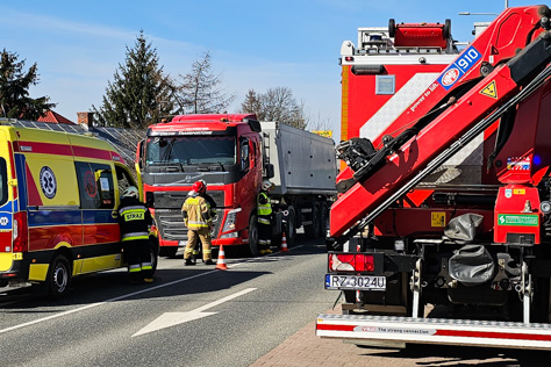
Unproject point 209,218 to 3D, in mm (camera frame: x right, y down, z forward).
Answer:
(-1345, 723, 17673)

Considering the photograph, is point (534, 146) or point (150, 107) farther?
point (150, 107)

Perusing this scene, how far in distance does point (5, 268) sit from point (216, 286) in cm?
373

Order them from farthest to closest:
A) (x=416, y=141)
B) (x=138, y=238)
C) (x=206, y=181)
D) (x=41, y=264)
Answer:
(x=206, y=181) > (x=138, y=238) > (x=41, y=264) > (x=416, y=141)

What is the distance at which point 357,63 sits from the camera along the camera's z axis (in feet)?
28.2

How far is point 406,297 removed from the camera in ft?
27.0

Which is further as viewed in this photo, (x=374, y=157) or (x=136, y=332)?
(x=136, y=332)

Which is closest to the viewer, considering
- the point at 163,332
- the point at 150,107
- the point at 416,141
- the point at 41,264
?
the point at 416,141

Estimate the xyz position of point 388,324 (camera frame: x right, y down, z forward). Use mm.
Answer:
(906, 1126, 6918)

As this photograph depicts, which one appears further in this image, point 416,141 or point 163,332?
point 163,332

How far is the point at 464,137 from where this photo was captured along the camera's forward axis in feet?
24.0

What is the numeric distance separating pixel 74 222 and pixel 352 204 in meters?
6.32

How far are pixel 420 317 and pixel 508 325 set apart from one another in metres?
0.80

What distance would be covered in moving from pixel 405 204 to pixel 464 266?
0.90 m

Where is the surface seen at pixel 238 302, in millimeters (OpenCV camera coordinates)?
(-511, 1663, 12104)

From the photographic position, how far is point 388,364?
8.25 meters

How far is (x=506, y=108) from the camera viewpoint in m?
7.20

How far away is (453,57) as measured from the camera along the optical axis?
847 centimetres

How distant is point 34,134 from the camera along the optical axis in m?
12.0

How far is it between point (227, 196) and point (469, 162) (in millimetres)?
11337

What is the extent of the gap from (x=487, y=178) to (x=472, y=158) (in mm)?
224

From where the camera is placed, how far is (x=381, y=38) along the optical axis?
9160mm

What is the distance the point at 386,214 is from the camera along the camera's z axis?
8005mm
